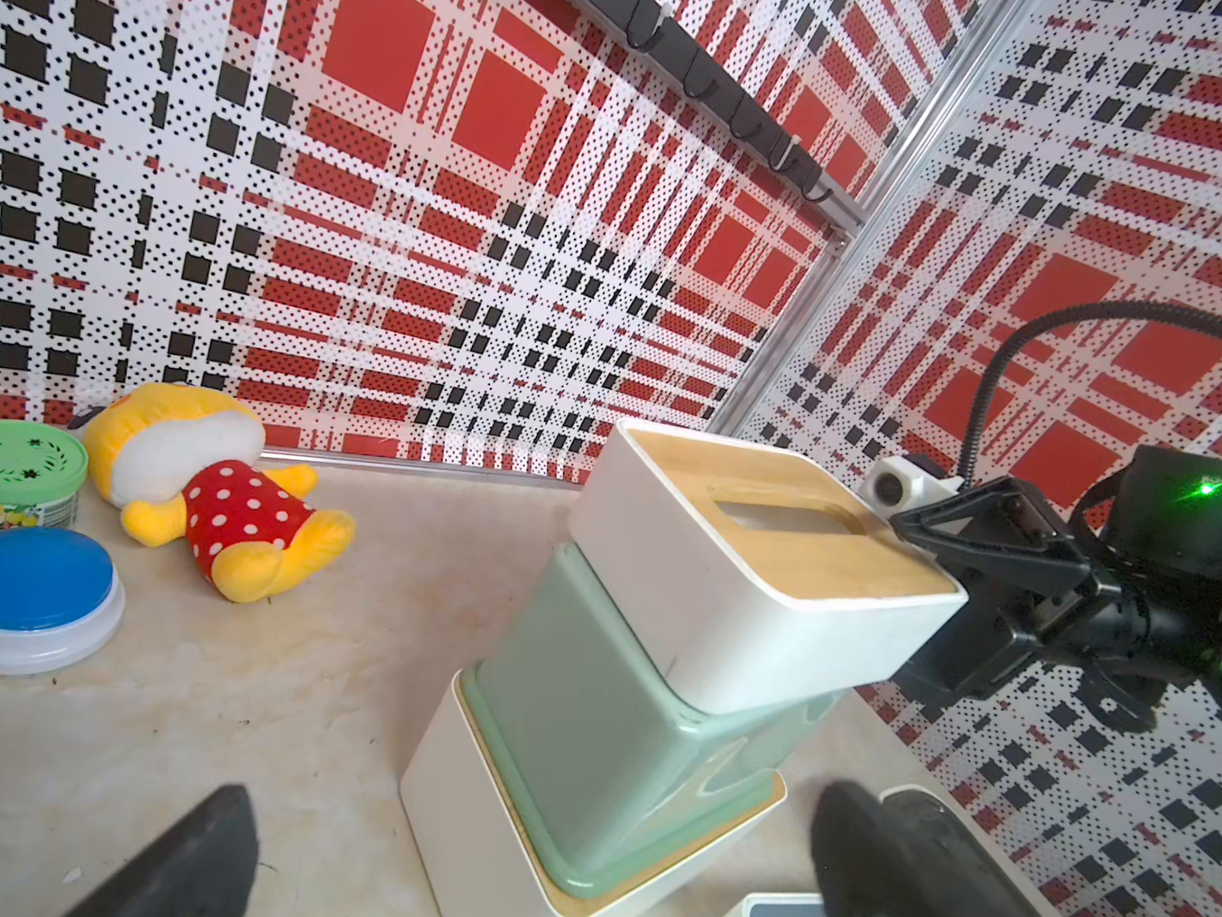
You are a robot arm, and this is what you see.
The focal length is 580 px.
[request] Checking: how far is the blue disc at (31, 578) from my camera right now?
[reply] 325 millimetres
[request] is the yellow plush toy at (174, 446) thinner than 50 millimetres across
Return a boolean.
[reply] False
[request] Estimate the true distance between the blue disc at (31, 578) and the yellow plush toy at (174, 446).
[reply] 114 millimetres
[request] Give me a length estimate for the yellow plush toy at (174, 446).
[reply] 174 millimetres
